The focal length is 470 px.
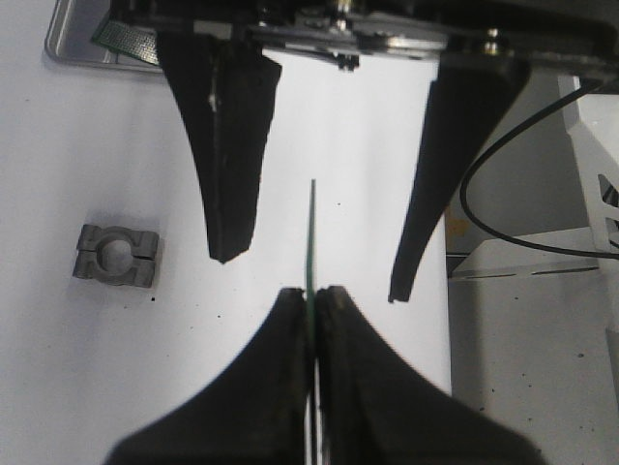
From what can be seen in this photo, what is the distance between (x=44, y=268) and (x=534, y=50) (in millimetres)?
338

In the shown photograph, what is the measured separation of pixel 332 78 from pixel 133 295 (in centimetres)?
23.1

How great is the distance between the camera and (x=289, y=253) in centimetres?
35.2

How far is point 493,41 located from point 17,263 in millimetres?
344

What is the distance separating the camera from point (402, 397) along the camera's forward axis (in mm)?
70

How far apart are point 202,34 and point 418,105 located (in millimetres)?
294

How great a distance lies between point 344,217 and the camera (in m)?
0.363

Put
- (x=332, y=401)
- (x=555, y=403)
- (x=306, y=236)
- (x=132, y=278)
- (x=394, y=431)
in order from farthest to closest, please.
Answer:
(x=555, y=403) → (x=306, y=236) → (x=132, y=278) → (x=332, y=401) → (x=394, y=431)

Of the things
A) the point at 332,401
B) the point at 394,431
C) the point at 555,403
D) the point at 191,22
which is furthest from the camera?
the point at 555,403

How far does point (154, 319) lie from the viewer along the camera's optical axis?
1.088ft

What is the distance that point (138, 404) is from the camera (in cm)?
31.5

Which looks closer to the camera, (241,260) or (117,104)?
(241,260)

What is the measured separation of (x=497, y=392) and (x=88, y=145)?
2.143 ft

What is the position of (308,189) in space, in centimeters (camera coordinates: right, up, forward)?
(-0.2, 1.7, 36.8)

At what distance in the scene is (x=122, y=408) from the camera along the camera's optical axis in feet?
1.029

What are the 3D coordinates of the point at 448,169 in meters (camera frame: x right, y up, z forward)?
(0.036, 0.011, 0.125)

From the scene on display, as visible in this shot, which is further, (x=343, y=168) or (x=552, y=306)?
(x=552, y=306)

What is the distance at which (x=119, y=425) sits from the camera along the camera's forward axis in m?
0.311

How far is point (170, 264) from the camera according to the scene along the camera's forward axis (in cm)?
34.4

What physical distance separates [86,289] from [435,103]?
11.71 inches

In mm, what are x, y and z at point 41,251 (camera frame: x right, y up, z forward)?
(-191, -29, 340)

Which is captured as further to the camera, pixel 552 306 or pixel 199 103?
pixel 552 306

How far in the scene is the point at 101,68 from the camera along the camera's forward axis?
0.385m
